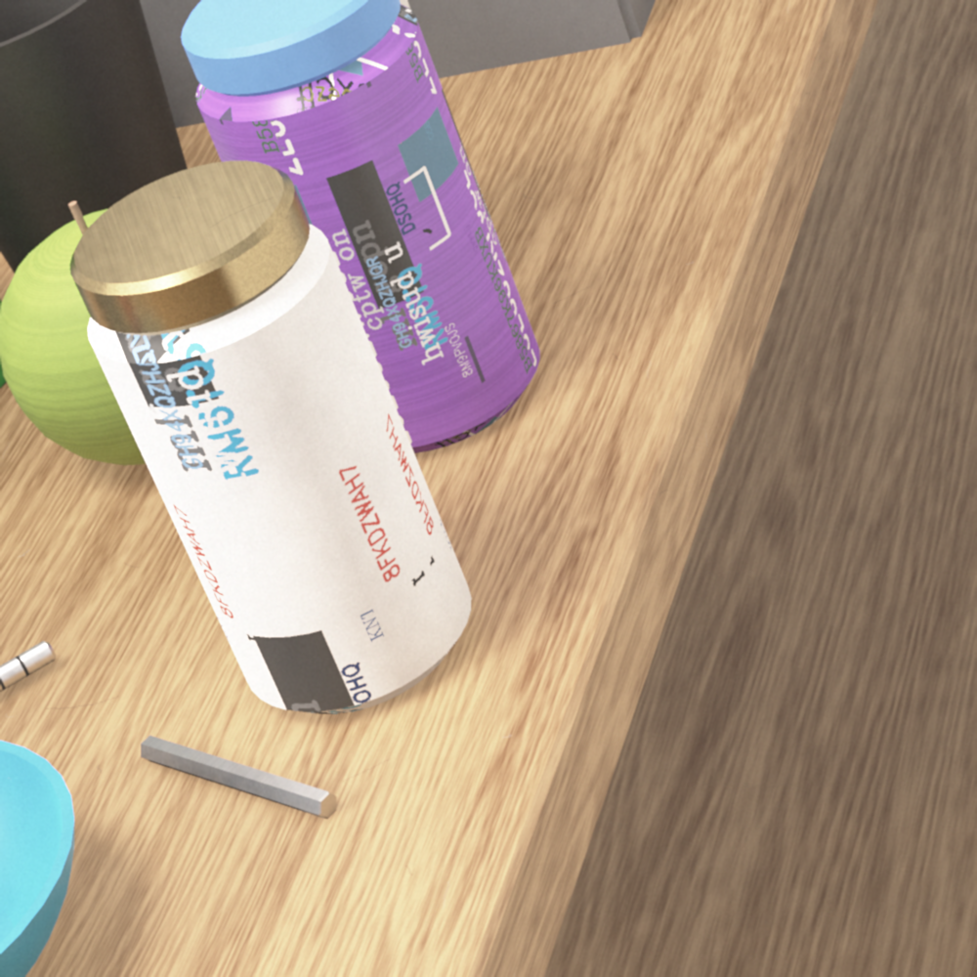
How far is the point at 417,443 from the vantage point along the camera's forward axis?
890 millimetres

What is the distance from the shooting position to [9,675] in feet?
2.819

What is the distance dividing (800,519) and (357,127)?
1.340 meters

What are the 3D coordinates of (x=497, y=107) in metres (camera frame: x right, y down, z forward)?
(0.003, -0.131, 1.070)

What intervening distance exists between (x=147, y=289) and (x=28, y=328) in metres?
0.181

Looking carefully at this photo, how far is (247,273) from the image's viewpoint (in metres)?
0.736

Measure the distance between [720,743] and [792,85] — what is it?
3.304ft

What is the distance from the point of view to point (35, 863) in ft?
2.532

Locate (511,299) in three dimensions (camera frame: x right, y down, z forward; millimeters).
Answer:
(7, -54, 893)

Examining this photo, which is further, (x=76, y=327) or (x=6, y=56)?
(x=6, y=56)

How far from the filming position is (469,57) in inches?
43.18

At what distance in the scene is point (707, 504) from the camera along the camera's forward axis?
2200mm

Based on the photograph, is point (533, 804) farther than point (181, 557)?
No

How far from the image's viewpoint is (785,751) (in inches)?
76.68

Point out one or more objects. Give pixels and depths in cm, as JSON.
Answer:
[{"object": "jar", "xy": [272, 436], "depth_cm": 75.3}]

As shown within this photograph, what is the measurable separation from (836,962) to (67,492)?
0.932 m

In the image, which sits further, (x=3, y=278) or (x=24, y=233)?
(x=3, y=278)

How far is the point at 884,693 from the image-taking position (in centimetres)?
196.3
